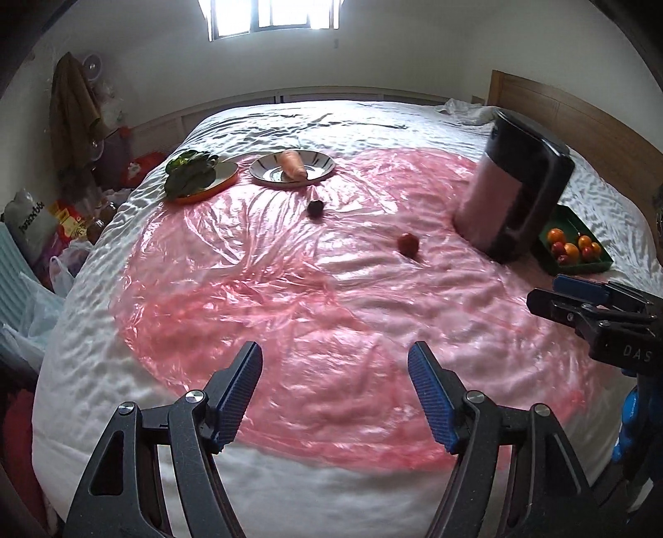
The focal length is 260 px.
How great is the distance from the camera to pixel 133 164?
1289mm

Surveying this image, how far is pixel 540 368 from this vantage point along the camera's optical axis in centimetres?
19.7

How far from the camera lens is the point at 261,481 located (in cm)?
14.6

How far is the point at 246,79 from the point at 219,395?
2120mm

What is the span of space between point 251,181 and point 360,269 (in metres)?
0.34

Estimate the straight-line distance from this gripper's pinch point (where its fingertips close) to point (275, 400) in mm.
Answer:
109

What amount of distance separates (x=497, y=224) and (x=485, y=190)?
0.187ft

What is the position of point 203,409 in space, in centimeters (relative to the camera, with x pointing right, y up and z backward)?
(-4.3, -4.3, -6.8)

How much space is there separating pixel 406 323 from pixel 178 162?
0.54 metres

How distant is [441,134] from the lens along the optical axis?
0.82 meters

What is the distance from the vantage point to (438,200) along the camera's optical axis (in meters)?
0.45

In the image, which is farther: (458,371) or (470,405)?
(458,371)

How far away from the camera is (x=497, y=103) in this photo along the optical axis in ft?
4.10

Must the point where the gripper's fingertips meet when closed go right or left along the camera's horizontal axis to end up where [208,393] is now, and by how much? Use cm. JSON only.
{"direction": "left", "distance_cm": 4.4}

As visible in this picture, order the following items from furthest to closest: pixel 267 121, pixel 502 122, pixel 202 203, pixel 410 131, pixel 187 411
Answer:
1. pixel 267 121
2. pixel 410 131
3. pixel 202 203
4. pixel 502 122
5. pixel 187 411

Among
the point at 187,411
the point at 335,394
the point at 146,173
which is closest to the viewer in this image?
the point at 187,411

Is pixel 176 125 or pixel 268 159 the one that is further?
pixel 176 125

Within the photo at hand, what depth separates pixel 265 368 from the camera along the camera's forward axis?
0.22 metres

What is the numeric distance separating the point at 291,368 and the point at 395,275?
0.17 m

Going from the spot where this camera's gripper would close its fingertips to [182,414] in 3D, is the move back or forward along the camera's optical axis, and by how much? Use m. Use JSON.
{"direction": "back", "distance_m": 0.068}

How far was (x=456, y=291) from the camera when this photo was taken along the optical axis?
0.944 feet

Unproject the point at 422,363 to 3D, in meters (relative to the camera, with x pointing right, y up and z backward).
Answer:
(0.038, -0.036, -0.099)

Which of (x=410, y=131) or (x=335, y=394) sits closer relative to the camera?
(x=335, y=394)

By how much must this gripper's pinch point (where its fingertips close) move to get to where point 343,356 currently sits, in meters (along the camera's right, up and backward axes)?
(0.010, -0.037, -0.098)

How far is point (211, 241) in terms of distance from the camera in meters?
0.34

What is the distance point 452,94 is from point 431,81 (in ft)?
0.86

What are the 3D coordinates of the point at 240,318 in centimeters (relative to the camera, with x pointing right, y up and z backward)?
(-10.1, -4.2, -26.2)
